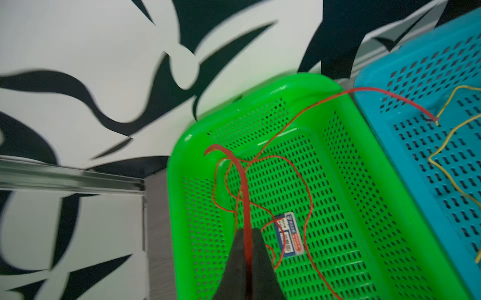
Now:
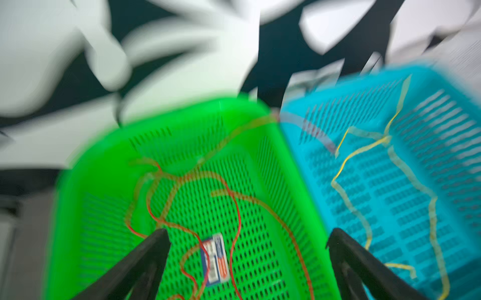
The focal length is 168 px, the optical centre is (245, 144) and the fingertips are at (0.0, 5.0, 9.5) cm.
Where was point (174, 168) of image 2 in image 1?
[242, 152]
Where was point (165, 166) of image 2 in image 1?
[234, 150]
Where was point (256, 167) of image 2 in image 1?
[325, 146]
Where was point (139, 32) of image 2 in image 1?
[205, 37]
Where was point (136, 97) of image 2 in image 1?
[207, 93]
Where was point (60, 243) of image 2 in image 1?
[176, 213]
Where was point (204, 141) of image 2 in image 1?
[267, 125]
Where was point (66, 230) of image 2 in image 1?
[177, 204]
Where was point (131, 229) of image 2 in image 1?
[217, 204]
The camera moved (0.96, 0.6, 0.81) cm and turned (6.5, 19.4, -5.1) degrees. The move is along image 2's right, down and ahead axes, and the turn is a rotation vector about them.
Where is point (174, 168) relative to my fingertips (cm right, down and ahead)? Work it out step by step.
In image 1: (242, 152)
Lens distortion: small
Without the rotation = (242, 152) rotated by (-6.5, -19.4, 5.1) degrees = (180, 170)
Disparity in x = 180 − 174 = 6 px, too small to triangulate
Depth by eye ≈ 28.5 cm
Right of the camera ≈ -12.0 cm
Down from the camera ≈ 3.8 cm
Offset = (right, down, depth) − fingertips = (-12.0, 3.8, 28.5) − (0.0, 5.0, 9.5) = (-12.0, -1.2, 19.0) cm
Is that point where the fingertips would close? no
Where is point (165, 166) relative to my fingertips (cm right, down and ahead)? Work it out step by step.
In image 1: (234, 150)
Lens distortion: small
Without the rotation = (234, 150) rotated by (-6.5, -19.4, 5.1) degrees = (171, 167)
Disparity in x = 171 − 165 = 6 px, too small to triangulate
Depth by eye ≈ 28.2 cm
Right of the camera ≈ -13.4 cm
Down from the camera ≈ 3.4 cm
Offset = (right, down, depth) − fingertips = (-13.4, 3.4, 28.2) − (0.0, 5.0, 9.5) = (-13.4, -1.6, 18.7) cm
Is that point where the fingertips would close? no
